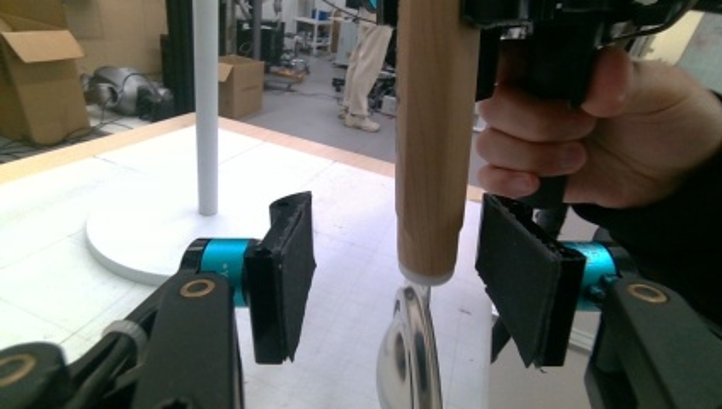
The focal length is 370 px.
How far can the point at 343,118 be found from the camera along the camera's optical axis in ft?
9.841

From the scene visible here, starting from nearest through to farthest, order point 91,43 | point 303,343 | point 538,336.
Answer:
1. point 538,336
2. point 303,343
3. point 91,43

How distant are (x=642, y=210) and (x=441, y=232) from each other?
0.526ft

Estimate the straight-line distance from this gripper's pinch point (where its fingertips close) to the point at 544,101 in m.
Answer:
0.092

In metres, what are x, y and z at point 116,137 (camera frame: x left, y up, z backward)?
(0.354, 0.097, -0.532)

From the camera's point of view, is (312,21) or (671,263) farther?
(312,21)

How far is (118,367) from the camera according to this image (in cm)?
5.5

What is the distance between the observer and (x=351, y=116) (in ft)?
9.521

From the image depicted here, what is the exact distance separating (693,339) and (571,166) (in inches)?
4.88

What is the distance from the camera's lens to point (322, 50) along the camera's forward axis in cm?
488.5

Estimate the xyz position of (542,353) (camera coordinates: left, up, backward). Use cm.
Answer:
(-3.5, -2.9, -7.0)

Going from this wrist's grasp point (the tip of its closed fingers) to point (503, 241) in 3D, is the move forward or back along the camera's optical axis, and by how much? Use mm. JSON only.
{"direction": "back", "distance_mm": 25}

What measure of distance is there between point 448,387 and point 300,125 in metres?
2.704

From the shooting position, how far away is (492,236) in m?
0.095

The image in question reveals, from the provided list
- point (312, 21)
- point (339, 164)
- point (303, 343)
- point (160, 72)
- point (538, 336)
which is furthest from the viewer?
point (312, 21)

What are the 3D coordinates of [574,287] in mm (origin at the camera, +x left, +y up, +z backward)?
(-40, -15, -68)

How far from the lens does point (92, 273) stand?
0.971ft

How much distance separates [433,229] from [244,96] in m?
2.848

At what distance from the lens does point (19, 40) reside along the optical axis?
159.1cm

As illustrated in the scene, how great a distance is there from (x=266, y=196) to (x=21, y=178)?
264 mm

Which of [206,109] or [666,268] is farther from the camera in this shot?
[206,109]

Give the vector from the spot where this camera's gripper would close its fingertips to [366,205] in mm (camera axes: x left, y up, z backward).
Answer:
(2, 6, -357)

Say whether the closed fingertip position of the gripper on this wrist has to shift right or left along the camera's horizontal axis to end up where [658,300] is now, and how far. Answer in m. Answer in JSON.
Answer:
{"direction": "right", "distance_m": 0.041}

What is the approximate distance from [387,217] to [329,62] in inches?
189.51

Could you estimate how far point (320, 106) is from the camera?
3350mm

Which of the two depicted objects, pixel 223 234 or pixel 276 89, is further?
pixel 276 89

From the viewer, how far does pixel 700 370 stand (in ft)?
0.162
